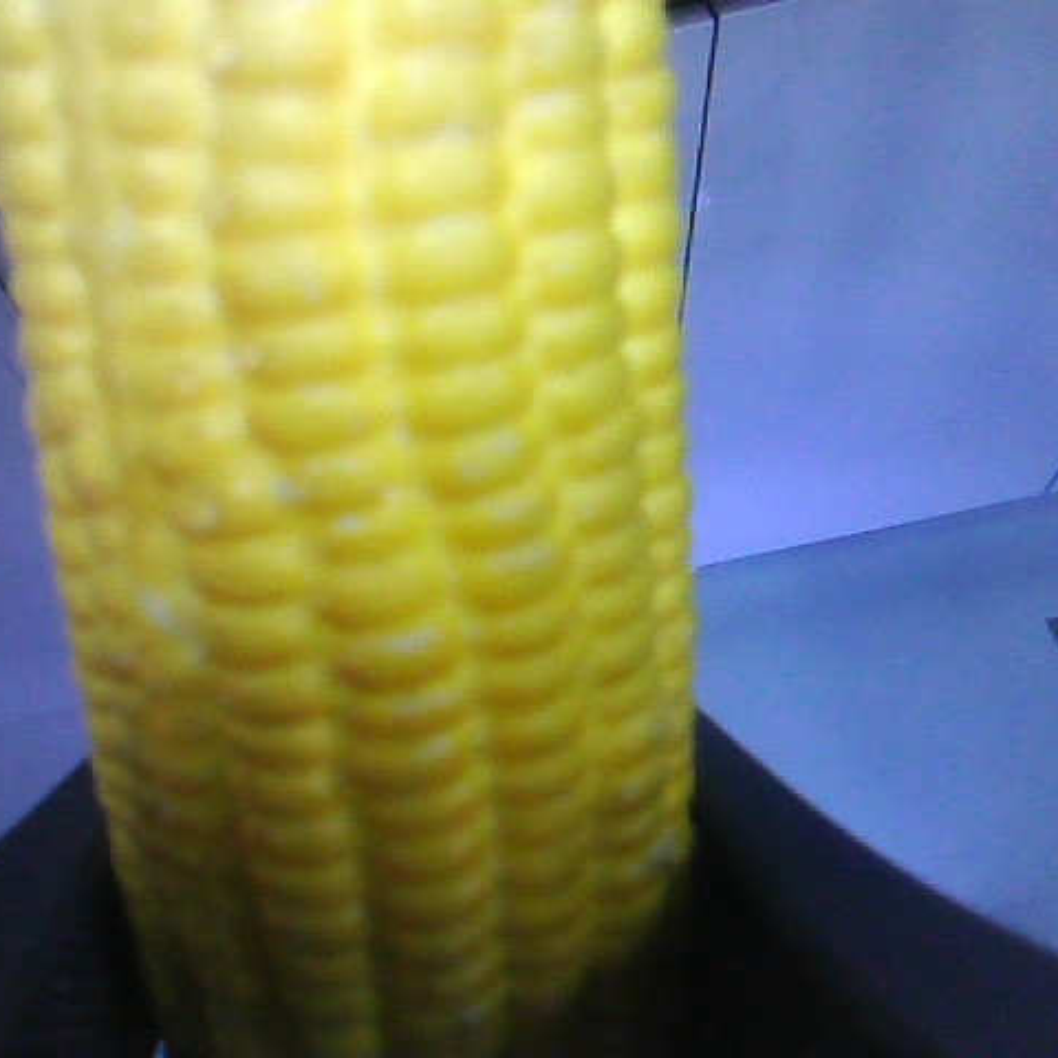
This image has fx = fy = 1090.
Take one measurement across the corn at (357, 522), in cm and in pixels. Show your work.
Physical size: about 4.6 cm
Opposite edges: (50, 534), (687, 510)
Apparent size = sqrt((687 - 50)^2 + (534 - 510)^2) = 637 px
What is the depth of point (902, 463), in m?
1.12
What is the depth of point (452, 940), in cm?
7.9
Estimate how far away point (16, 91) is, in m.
0.07
